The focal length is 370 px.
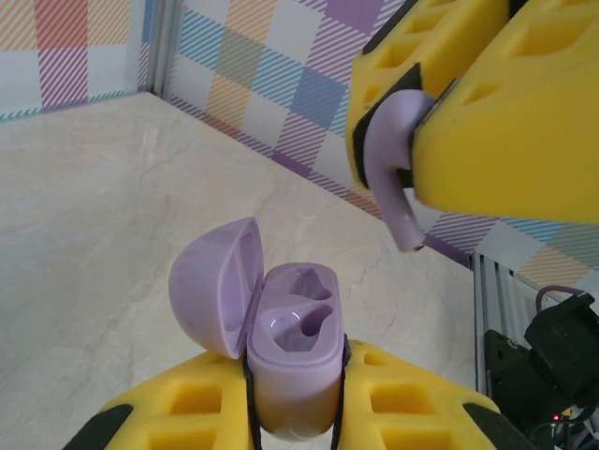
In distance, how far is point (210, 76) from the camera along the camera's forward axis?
0.752 m

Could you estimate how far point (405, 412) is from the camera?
66mm

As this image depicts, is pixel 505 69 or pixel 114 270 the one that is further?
pixel 114 270

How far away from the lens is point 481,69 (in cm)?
6.4

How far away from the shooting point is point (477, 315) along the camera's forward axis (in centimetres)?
54.2

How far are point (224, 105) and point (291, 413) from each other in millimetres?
771

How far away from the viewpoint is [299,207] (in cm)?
59.8

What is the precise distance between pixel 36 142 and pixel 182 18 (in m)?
0.393

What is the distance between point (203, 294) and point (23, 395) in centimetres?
29.5

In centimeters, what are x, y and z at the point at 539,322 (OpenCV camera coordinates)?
(25.2, 9.8, 37.3)

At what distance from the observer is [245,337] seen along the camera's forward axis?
76mm

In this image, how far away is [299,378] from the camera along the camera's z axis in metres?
0.066

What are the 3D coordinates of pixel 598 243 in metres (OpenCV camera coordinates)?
(0.512, 0.029, 0.611)

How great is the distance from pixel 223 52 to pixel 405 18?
706mm

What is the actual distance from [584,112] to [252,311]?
0.071m

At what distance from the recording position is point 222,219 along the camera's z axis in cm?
50.6

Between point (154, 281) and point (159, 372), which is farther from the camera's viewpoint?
point (154, 281)

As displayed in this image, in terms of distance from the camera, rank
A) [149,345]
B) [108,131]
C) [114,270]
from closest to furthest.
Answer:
[149,345] → [114,270] → [108,131]

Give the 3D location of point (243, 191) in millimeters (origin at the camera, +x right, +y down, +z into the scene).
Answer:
(-79, -54, 579)

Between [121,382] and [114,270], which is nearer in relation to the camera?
[121,382]

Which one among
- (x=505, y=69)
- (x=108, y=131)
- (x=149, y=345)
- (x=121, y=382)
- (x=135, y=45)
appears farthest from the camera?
(x=135, y=45)

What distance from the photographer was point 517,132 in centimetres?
5.8
